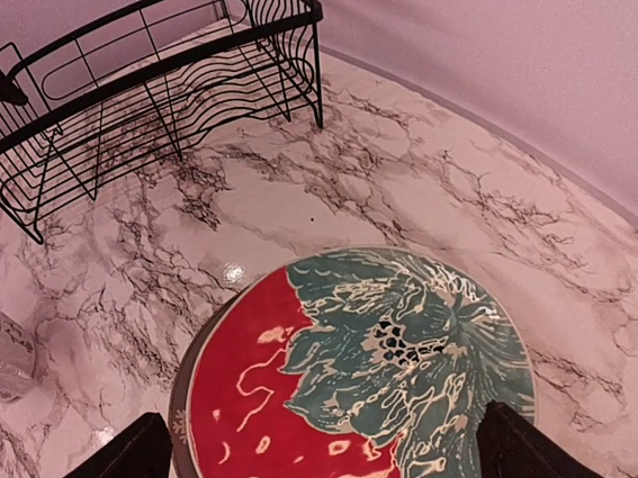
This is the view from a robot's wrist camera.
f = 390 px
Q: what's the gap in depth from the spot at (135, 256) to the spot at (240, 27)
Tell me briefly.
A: My estimate is 33.9cm.
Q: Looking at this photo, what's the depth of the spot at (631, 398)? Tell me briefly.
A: About 22.7cm.
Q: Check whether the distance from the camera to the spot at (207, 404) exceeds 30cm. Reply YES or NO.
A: NO.
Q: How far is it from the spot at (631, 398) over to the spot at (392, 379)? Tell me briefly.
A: 21.6cm or so.
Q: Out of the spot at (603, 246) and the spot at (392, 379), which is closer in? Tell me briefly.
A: I'd say the spot at (392, 379).
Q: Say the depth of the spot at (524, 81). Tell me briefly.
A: Roughly 37.8cm from the viewpoint.
